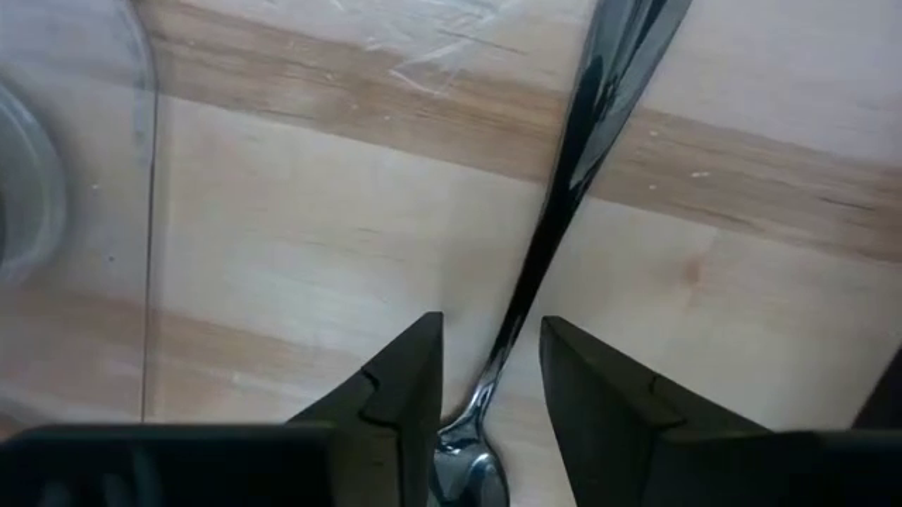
Estimate how far the metal spoon located at column 634, row 26 sits to the left or right of the gripper tips. 26 millimeters to the right
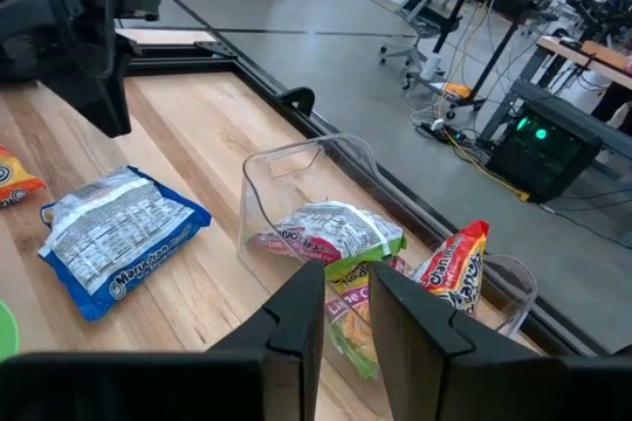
Estimate how far the blue packet located at column 121, row 222 sits to the left or right of the gripper tips. 174 millimeters to the left
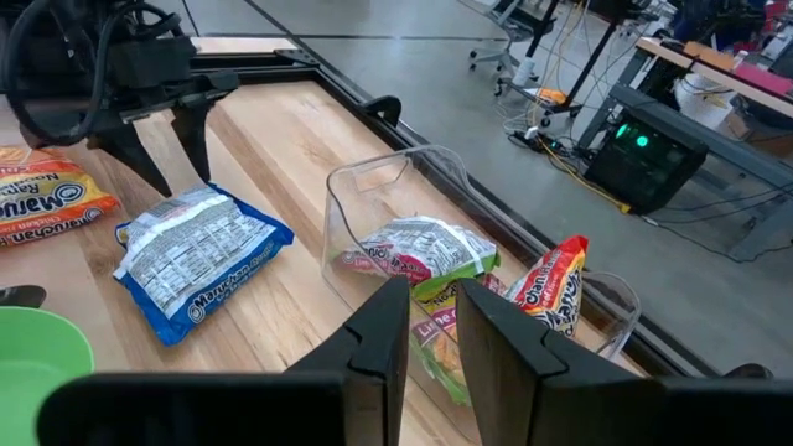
Estimate how far the packet located at column 202, row 240 sits to the left or right of the gripper tips. 169 millimeters to the left
